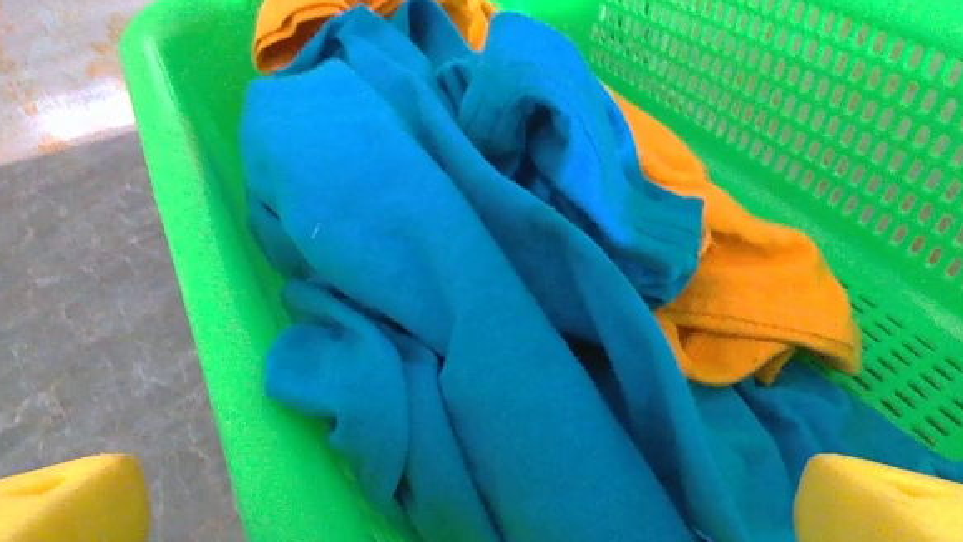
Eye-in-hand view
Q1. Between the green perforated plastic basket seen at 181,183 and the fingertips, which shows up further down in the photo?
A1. The fingertips.

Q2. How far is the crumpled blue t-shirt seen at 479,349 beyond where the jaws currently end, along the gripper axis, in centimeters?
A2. Approx. 3.4 cm.

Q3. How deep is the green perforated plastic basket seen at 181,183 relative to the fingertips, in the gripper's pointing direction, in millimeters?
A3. Roughly 105 mm.

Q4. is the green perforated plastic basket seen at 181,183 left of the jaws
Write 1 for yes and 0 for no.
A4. 1

